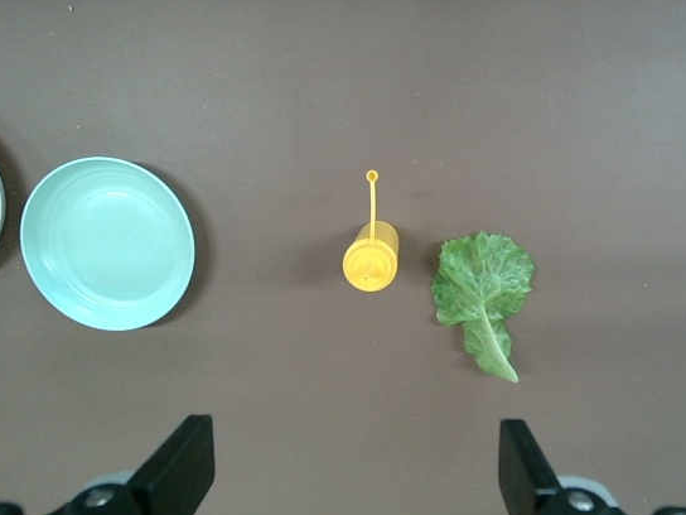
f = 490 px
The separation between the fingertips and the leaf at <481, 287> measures 40 centimetres.
